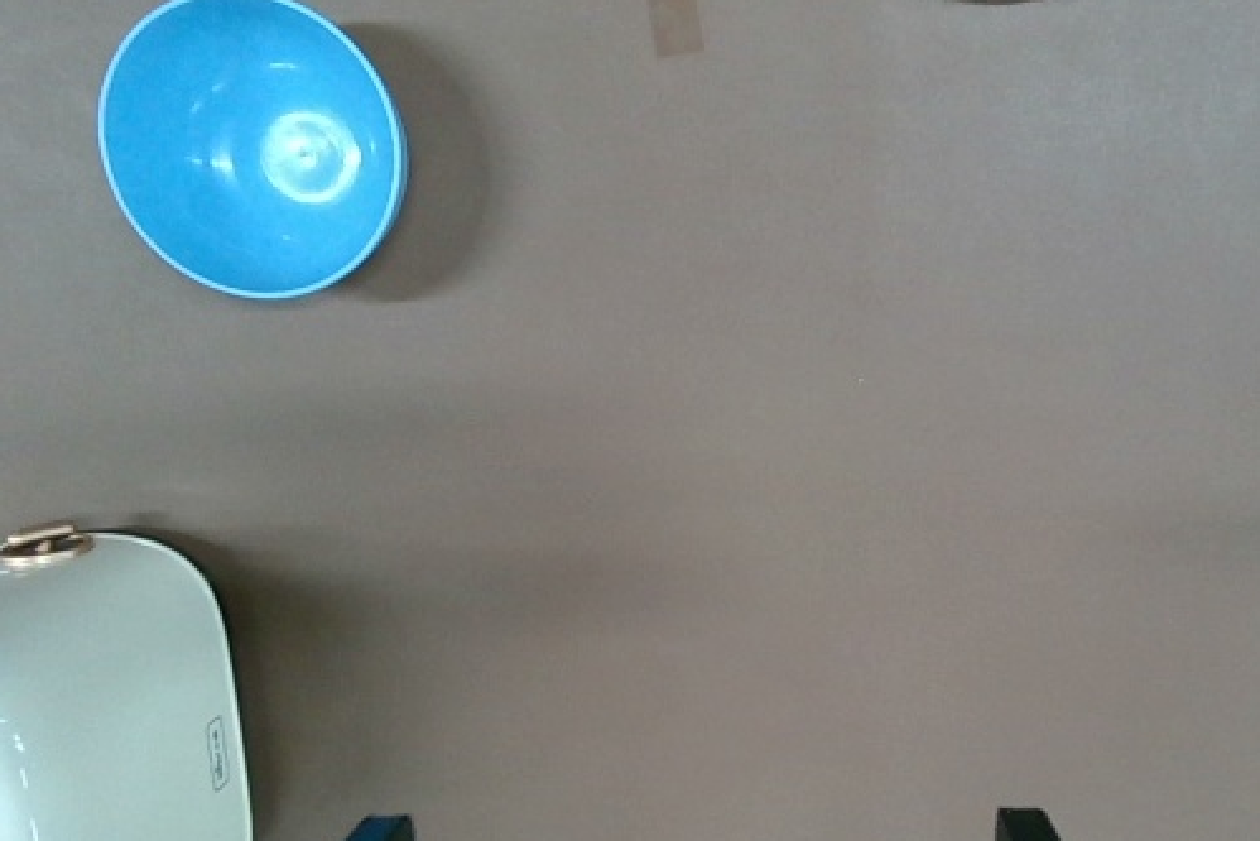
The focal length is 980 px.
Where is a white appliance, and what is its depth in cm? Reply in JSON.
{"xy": [99, 733], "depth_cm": 44.0}
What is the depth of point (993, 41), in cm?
48.3
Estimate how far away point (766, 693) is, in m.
0.561
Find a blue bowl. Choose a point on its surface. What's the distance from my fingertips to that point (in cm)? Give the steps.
Where the fingertips would meet: pixel (711, 830), depth ~ 16.4 cm
Blue bowl: pixel (251, 135), depth ~ 47.2 cm
Ahead = object depth - fingertip depth = 47.2 - 16.4 = 30.8 cm
Right of the fingertips ~ -24.4 cm
Down from the fingertips ~ -22.0 cm
Distance = sqrt(ahead**2 + right**2 + down**2) = sqrt(30.8**2 + (-24.4)**2 + (-22.0)**2) = 45.0 cm
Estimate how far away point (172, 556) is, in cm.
51.7
